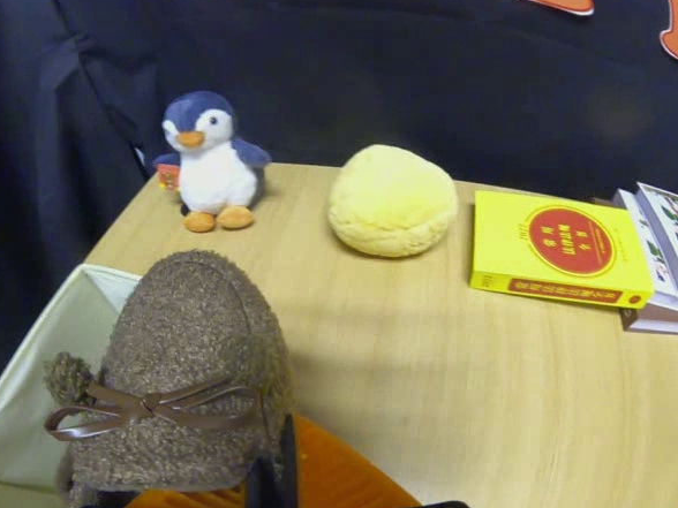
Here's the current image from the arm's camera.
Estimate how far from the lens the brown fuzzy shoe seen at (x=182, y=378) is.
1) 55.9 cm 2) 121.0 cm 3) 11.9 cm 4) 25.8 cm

3

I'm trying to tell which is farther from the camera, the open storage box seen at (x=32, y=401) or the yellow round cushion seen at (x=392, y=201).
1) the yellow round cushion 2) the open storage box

1

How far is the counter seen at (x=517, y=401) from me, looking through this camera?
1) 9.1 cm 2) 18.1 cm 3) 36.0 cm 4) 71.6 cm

3

